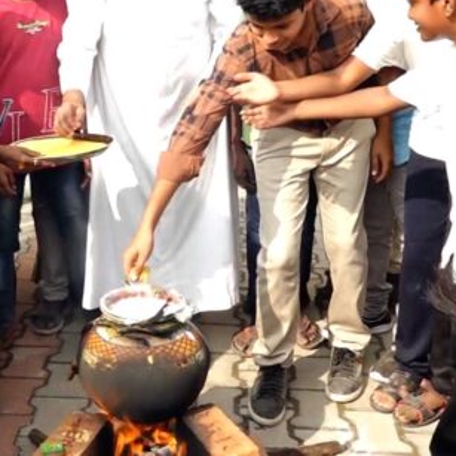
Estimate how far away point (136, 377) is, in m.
2.320
